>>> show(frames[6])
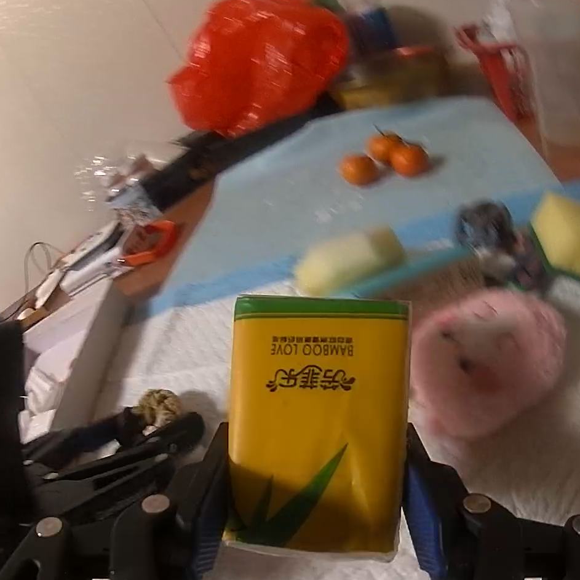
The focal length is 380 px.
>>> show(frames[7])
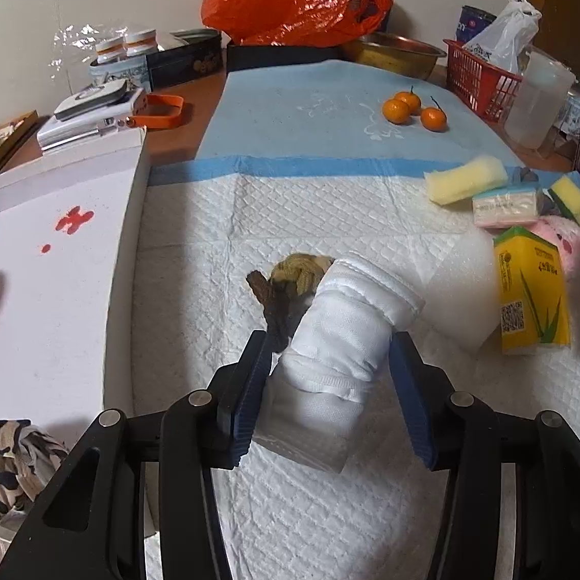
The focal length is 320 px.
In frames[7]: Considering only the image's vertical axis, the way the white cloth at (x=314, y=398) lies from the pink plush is down.
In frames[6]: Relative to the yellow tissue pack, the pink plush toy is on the right in the image.
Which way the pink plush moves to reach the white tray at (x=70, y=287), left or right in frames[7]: left.
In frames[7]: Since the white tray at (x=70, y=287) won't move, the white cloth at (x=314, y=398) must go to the left in the image to meet it.
